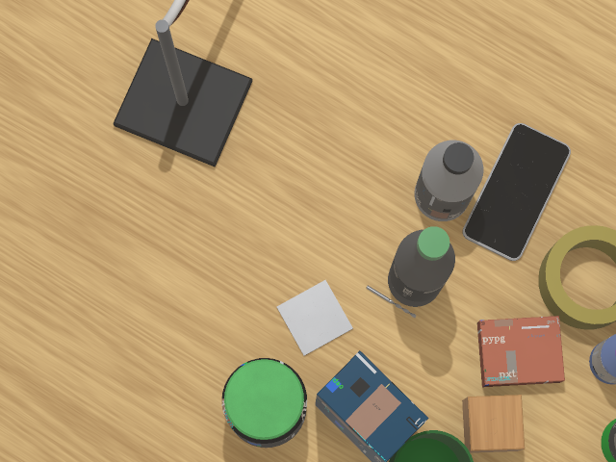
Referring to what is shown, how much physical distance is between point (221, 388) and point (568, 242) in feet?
1.330

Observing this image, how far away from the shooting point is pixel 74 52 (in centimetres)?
167.5

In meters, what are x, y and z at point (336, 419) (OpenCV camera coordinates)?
(0.029, 0.192, 1.509)

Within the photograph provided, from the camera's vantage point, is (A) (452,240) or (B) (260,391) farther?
(A) (452,240)

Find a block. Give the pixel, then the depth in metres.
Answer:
(493, 423), 1.544 metres

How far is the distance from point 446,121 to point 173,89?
0.308m

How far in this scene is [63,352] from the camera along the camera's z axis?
161.1cm

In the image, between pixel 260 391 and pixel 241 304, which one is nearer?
pixel 260 391

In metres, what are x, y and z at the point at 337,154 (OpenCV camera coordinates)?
(0.033, -0.086, 1.655)

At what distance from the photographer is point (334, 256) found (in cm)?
163.3

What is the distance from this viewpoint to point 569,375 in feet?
5.283

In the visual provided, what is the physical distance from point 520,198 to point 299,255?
25.2cm

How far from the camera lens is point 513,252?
1627 millimetres

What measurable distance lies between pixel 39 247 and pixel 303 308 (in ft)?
0.980

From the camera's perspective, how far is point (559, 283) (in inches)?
62.23

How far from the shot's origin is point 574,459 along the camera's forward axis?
1.593 meters

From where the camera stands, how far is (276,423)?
147.9 centimetres

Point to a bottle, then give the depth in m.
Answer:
[421, 267], 1.454 m
